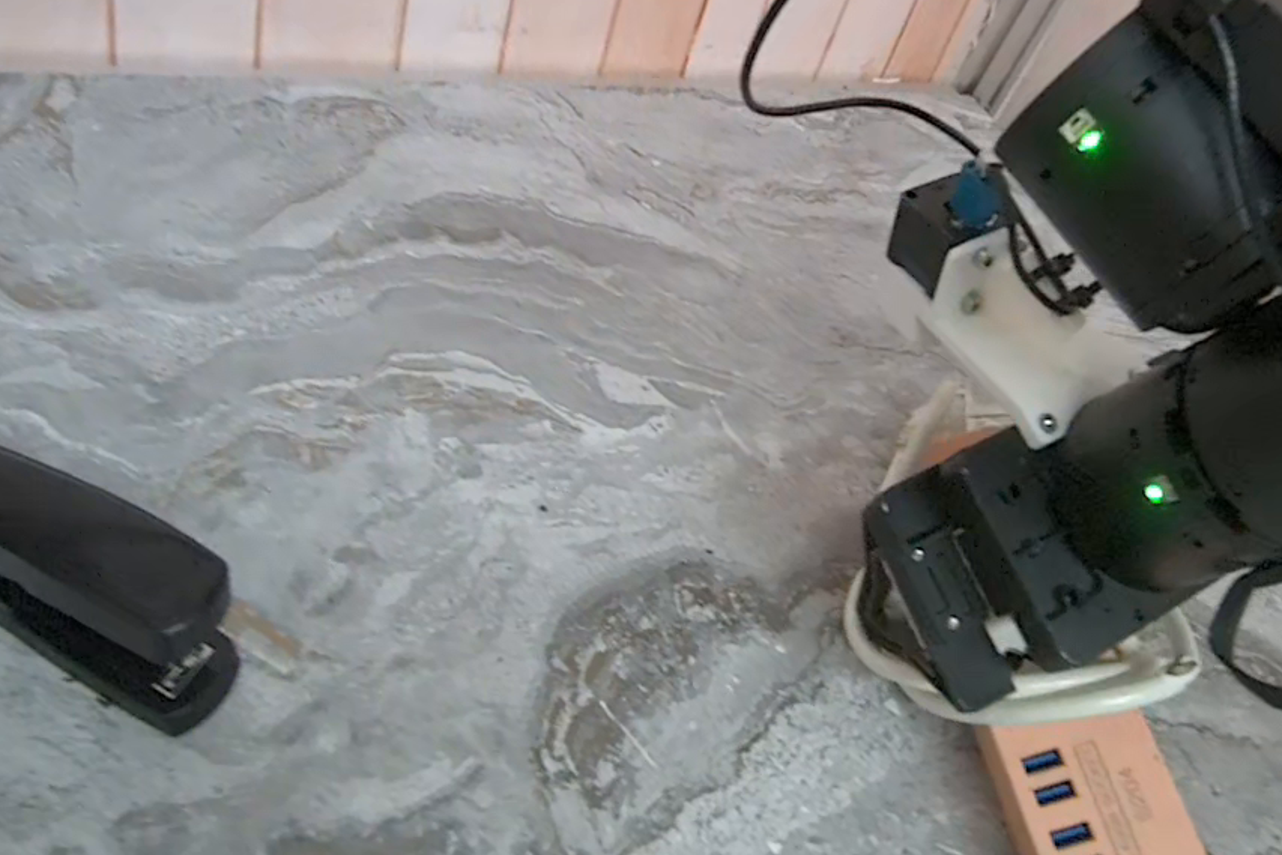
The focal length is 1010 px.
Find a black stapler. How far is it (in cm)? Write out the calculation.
Location: (66, 564)
Edge pixels: (24, 640), (116, 497)
Apparent size = √((116 − 24)² + (640 − 497)²) = 170 px
Real size ≈ 4.5 cm
Depth = focal length × real size ÷ apparent size = 1010 × 4.5 ÷ 170 = 26.7 cm
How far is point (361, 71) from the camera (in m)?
0.55
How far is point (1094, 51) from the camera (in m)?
0.22
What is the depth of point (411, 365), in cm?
39.9
